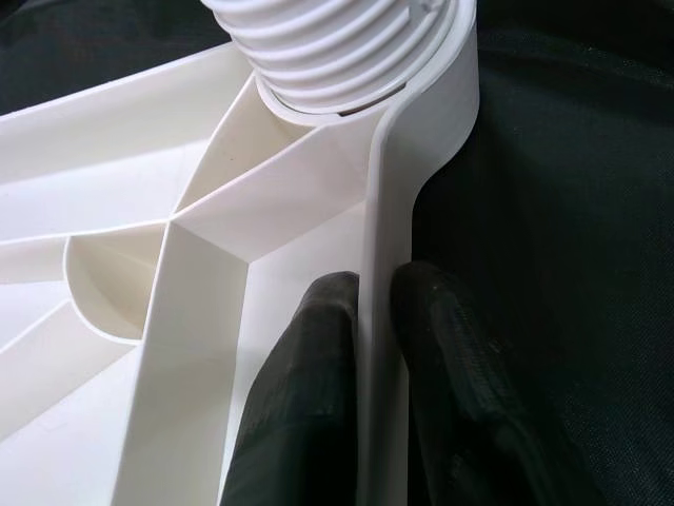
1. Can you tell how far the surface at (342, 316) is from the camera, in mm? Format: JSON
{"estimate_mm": 73}
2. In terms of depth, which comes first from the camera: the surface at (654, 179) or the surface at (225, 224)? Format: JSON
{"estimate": "surface at (654, 179)"}
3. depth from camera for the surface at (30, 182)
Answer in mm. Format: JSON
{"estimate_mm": 225}
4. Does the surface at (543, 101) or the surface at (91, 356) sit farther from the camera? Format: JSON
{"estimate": "surface at (91, 356)"}
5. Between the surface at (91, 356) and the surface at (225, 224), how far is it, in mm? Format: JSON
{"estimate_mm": 74}
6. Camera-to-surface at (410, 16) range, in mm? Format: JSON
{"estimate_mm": 88}
